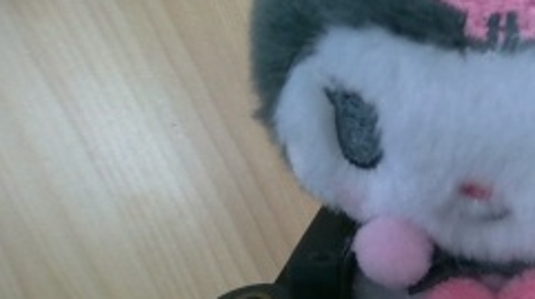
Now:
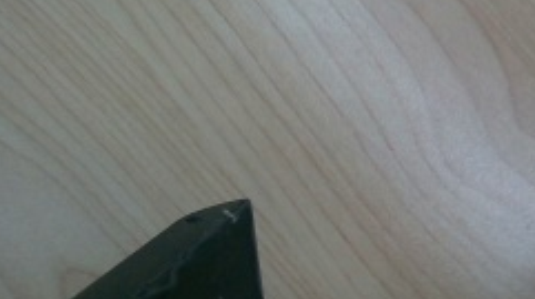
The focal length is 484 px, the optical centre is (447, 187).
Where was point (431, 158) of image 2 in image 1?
out of view
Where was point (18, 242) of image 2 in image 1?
out of view
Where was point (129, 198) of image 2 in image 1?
out of view
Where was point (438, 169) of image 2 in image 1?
out of view
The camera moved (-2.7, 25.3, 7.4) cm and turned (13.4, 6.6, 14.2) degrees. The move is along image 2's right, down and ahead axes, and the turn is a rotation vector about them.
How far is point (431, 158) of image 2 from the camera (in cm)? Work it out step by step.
In image 1: out of view, so can't triangulate
Estimated depth ≈ 14.2 cm
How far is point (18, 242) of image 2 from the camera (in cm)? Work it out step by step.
In image 1: out of view, so can't triangulate
Estimated depth ≈ 12.7 cm
